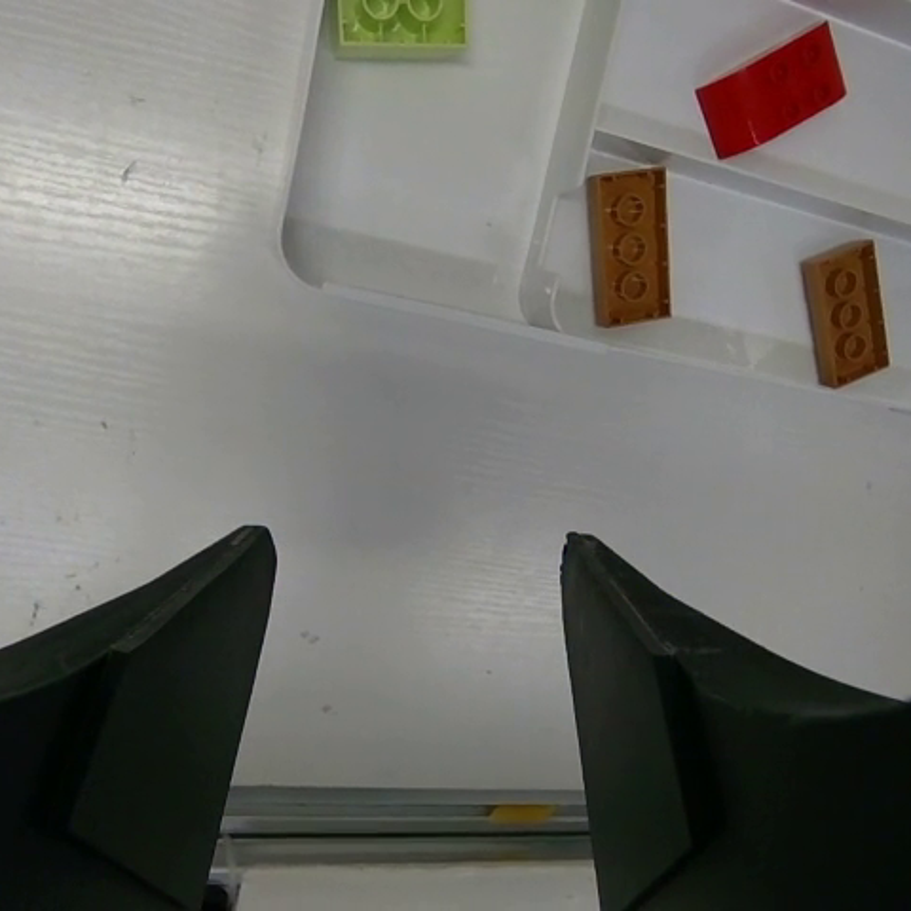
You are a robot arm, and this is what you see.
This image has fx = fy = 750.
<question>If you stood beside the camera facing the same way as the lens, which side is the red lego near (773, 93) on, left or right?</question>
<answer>right</answer>
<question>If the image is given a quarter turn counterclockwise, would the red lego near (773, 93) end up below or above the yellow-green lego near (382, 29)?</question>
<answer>above</answer>
